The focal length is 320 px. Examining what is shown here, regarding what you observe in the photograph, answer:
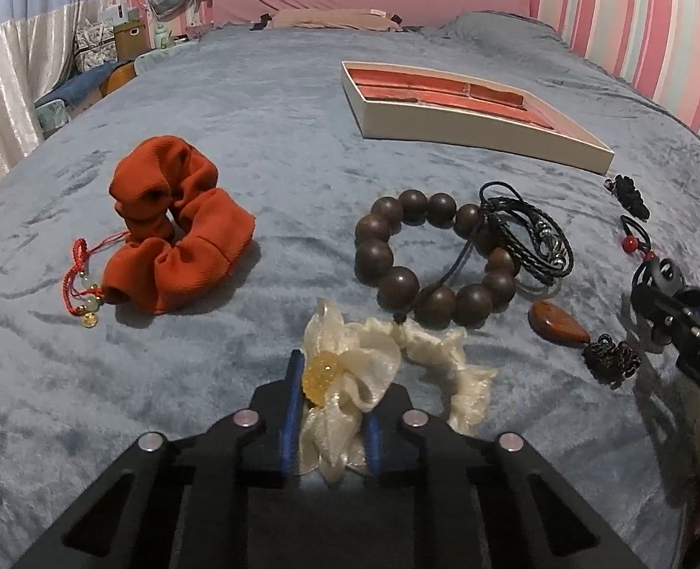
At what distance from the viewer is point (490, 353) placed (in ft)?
0.447

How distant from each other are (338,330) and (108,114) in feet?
1.731

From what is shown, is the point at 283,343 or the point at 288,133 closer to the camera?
the point at 283,343

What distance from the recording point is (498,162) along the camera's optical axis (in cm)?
25.7

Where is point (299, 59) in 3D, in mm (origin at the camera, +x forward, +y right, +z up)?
(544, -99, 475)

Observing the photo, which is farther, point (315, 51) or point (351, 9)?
point (351, 9)

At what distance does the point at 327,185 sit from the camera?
21.3 cm

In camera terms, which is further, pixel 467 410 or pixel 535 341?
pixel 535 341

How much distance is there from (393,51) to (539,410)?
878mm

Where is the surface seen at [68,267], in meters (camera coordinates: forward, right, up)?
(0.146, -0.181, 0.010)

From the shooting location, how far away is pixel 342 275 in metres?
0.161

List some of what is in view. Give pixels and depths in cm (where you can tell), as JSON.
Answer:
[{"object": "wooden bead bracelet", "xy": [431, 256]}, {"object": "red cord charm", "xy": [83, 287]}, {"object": "cream flower scrunchie", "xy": [359, 375], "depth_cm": 9.6}]

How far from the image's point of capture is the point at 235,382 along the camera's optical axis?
4.66 inches

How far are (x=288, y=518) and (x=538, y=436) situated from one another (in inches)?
4.12

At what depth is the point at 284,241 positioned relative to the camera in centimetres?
17.4

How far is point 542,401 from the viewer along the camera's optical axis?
0.388 ft

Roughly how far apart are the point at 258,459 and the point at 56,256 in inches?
8.28

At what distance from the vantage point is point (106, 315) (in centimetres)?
12.9
